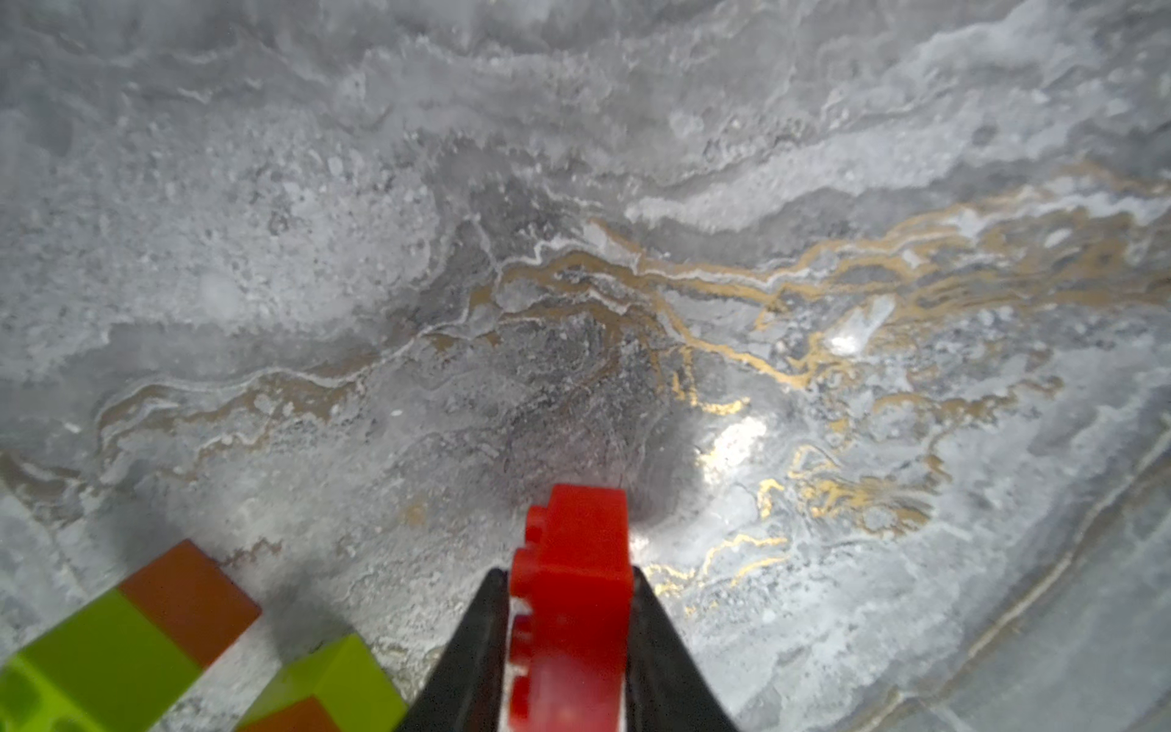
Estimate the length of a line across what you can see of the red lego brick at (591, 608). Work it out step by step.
Physical span ≈ 1.8 cm
Endpoints: (531, 608), (629, 609)
Span in pixels = sqrt((629 - 531)^2 + (609 - 608)^2) = 98 px
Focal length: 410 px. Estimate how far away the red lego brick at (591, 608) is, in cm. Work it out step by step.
Depth = focal length * physical span / span in pixels = 410 * 1.8 / 98 = 7.5 cm
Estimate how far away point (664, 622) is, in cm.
7.5
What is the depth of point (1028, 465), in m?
0.10
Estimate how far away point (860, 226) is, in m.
0.09
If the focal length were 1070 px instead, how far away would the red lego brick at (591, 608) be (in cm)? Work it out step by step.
Depth = focal length * physical span / span in pixels = 1070 * 1.8 / 98 = 19.7 cm
